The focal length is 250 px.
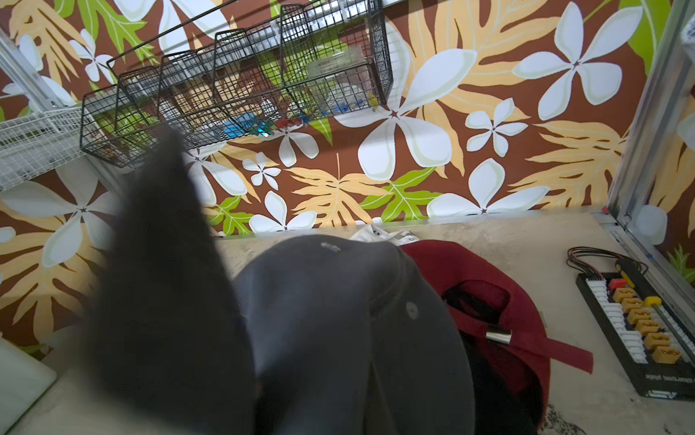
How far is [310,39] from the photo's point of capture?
16.58 inches

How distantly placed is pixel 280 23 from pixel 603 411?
1.980 ft

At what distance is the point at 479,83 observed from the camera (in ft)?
1.356

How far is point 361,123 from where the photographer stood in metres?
0.495

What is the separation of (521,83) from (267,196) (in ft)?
1.873

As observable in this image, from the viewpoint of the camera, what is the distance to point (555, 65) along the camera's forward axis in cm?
37.8

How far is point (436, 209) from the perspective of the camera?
1.864ft

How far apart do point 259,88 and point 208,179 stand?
0.302 m

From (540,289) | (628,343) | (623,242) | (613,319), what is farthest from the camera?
(623,242)

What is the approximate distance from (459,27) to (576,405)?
470 mm

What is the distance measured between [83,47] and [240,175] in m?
0.383

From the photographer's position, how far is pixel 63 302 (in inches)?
25.13

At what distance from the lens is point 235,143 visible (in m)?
0.592

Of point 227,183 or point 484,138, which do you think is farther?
point 227,183

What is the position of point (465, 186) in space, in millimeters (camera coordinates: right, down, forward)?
(244, -60, 522)

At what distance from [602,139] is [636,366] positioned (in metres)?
0.334

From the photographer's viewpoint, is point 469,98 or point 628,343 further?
point 469,98

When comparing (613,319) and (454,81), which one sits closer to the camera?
(613,319)

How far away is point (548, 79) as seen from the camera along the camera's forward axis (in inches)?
15.33

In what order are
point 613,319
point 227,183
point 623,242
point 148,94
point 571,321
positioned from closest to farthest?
point 613,319, point 571,321, point 623,242, point 148,94, point 227,183

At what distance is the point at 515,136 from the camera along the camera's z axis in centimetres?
44.6

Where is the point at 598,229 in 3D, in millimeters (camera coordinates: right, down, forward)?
(417, 18, 415)

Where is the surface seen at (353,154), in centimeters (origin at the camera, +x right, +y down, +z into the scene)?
(1.3, -12.6, 53.8)
